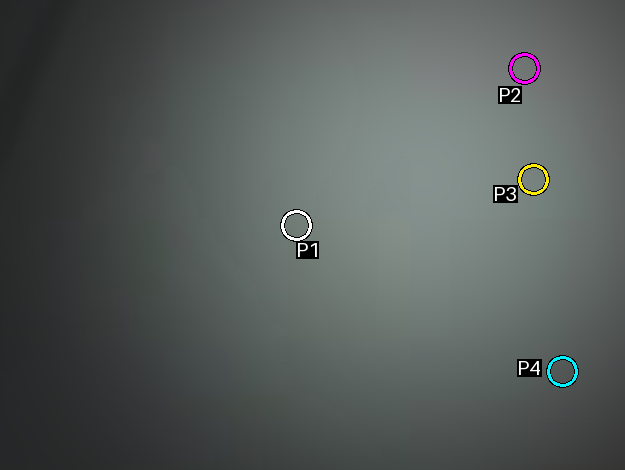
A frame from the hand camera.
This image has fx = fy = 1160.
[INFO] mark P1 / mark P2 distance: 3 inches.
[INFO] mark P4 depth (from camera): 11 inches.
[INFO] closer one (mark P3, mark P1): Mark P3.
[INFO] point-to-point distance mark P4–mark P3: 2 inches.
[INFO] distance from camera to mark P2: 12 inches.
